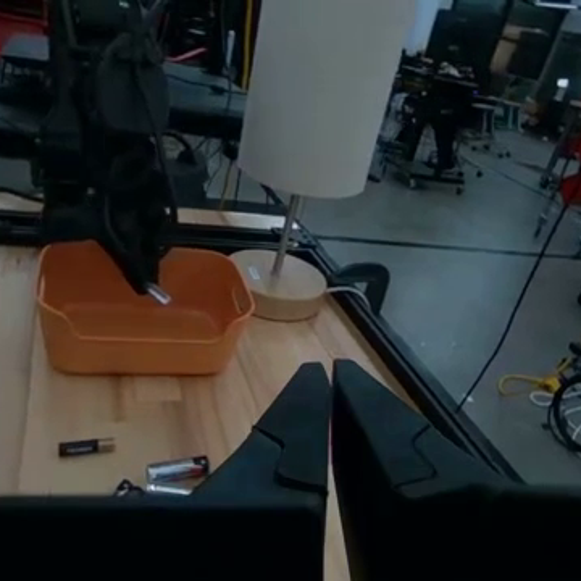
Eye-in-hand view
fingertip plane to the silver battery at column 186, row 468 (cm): 24.5
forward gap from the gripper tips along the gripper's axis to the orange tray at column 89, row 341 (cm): 34.1
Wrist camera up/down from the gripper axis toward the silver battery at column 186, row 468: down
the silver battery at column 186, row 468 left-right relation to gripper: left
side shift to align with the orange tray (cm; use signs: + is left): +17.3
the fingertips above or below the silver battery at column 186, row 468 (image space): above
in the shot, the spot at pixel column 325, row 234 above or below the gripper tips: above
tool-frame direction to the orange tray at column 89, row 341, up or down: down
